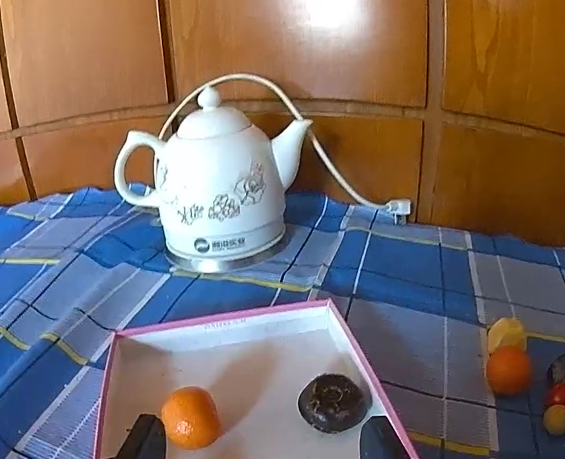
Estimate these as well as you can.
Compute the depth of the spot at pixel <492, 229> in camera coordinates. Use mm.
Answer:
Its depth is about 573 millimeters.
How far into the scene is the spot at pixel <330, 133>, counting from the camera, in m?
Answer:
0.587 meters from the camera.
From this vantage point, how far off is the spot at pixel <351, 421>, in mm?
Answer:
248 millimeters from the camera.
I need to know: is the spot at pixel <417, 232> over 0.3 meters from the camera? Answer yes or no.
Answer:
yes
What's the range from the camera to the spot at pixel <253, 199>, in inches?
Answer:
About 17.6 inches.
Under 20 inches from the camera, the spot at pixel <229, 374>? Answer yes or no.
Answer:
yes
